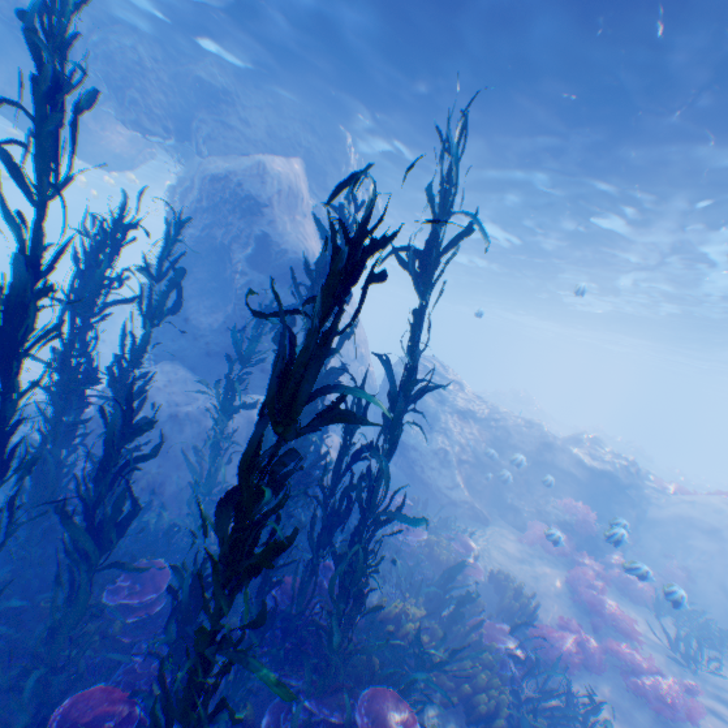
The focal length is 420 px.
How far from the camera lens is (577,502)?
14.3 m

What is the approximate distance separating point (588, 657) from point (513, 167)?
47.4 feet

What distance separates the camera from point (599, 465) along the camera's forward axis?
1609cm

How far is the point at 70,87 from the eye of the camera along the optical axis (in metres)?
4.50

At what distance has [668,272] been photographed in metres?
20.0

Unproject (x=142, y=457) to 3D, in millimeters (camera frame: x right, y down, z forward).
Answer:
(-2808, 1206, 5405)

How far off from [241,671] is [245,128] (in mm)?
14626

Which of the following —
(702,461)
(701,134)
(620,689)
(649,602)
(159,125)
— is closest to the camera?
(620,689)

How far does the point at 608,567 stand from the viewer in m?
13.6

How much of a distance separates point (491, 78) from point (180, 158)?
1223cm

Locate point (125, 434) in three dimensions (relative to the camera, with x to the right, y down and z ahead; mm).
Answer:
(-2845, 855, 5104)

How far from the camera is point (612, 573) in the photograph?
510 inches

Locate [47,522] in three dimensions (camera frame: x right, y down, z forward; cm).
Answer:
(-577, 292, 780)

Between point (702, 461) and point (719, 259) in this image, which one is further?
point (702, 461)

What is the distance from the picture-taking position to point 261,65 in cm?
1300

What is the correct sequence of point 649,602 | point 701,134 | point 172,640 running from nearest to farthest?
point 172,640 → point 701,134 → point 649,602

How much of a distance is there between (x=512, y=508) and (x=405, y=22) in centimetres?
1451

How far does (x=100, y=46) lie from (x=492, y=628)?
18.7 m

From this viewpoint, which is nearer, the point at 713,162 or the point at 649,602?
the point at 713,162

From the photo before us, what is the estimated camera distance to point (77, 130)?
14.4ft

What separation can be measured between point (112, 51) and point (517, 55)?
11.5 m

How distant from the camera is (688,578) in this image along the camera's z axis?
47.1ft
